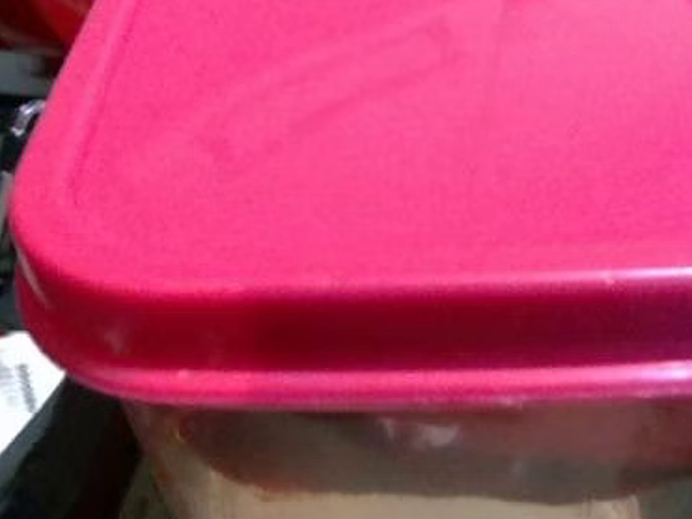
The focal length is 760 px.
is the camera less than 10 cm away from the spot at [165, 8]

yes

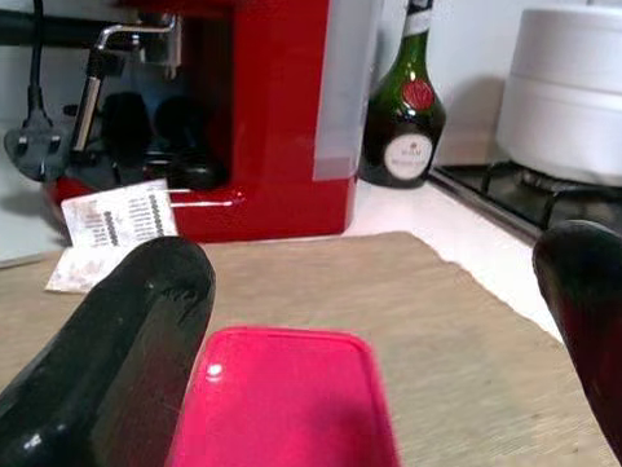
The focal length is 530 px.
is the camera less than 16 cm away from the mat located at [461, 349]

no

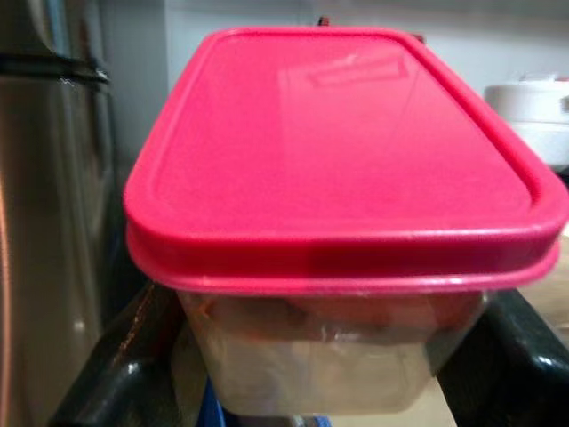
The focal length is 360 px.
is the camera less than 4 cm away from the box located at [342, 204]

no

